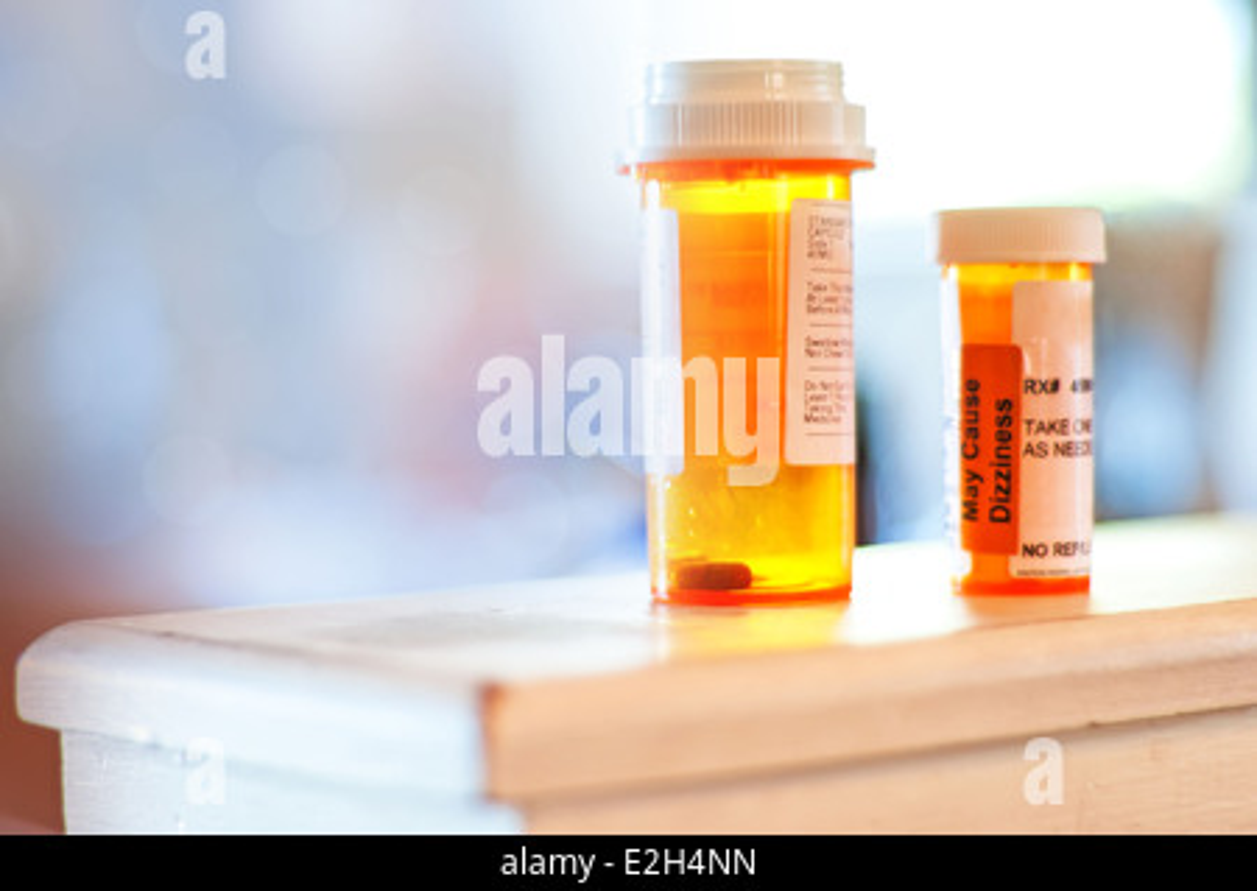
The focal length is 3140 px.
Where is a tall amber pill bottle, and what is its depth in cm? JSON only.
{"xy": [750, 325], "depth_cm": 55.4}
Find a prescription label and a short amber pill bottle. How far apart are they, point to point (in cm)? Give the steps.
Prescription label: pixel (1054, 428), depth ≈ 57.4 cm
Short amber pill bottle: pixel (1018, 395), depth ≈ 57.3 cm
Difference in the image plane ≈ 0.9 cm
Depth difference = 57.4 − 57.3 = 0.1 cm
Straight-line distance = √(difference in the image plane² + depth difference²) = √(0.9² + 0.1²) = 0.9 cm
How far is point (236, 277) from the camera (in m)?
0.620
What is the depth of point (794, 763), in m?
0.496
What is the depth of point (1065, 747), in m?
0.532
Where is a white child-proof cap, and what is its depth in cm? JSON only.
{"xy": [747, 113], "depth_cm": 55.0}
